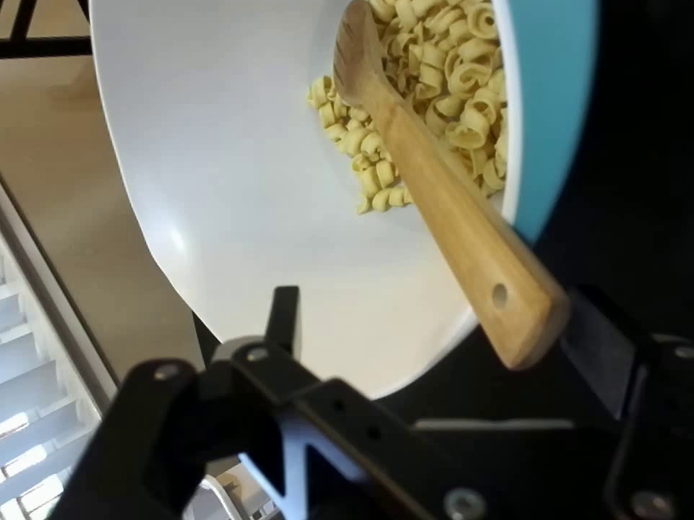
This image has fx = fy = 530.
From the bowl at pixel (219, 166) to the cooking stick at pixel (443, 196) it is 0.24 metres.
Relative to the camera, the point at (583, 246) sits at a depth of 0.32 metres.
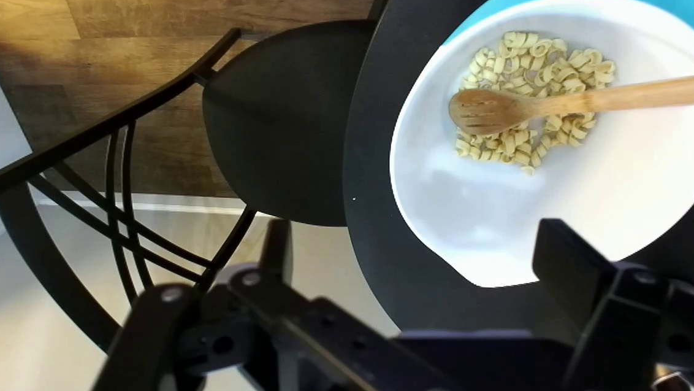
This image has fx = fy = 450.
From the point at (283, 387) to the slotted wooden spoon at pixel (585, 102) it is 0.43 metres.
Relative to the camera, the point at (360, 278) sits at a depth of 1.36 metres.
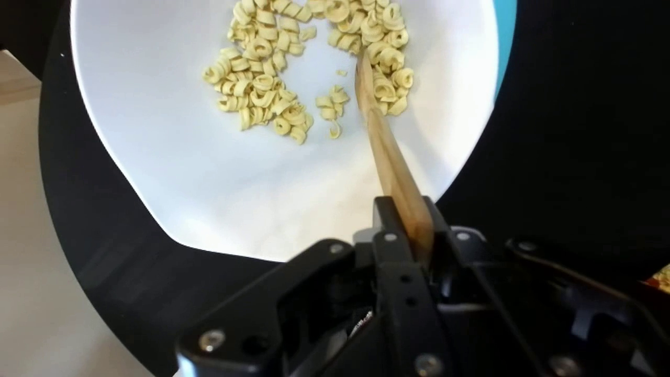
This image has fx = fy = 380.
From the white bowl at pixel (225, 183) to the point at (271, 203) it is 0.05 metres.
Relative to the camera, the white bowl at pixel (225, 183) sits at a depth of 0.38 metres.
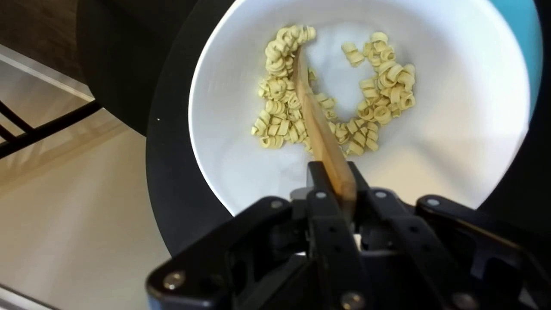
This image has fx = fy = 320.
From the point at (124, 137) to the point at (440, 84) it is 1.23 metres.
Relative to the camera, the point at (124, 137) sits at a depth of 1.25 metres.
